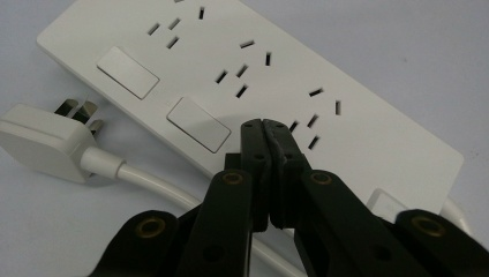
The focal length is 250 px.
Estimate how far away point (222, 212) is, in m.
0.061
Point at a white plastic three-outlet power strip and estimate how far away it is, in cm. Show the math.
Position in the image: (194, 65)
Opposite edges: (205, 171), (296, 40)
Size in pixels = sqrt((296 - 205)^2 + (171 - 40)^2) = 160 px
Actual size: about 8.4 cm
Distance from the camera = focal length * actual size / size in pixels = 250 * 8.4 / 160 = 13.1 cm
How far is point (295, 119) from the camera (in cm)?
12.4
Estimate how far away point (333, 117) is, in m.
0.126
